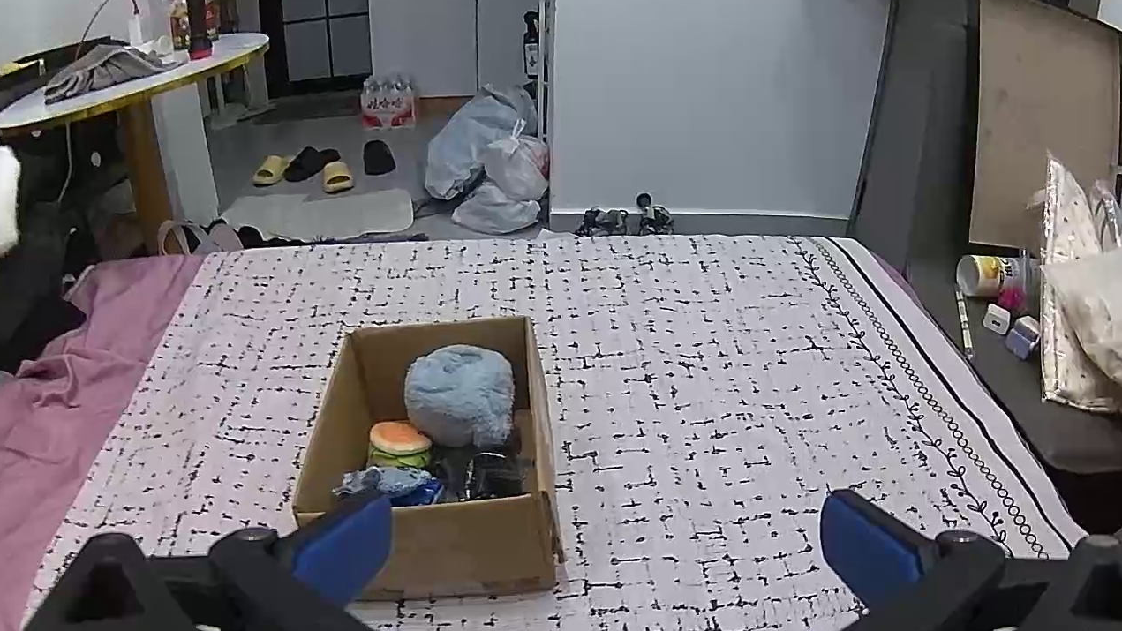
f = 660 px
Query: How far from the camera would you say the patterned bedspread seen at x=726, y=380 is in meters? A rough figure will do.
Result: 0.63
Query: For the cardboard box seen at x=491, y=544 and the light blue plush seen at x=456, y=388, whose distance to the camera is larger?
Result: light blue plush
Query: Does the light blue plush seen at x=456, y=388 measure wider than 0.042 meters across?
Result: yes
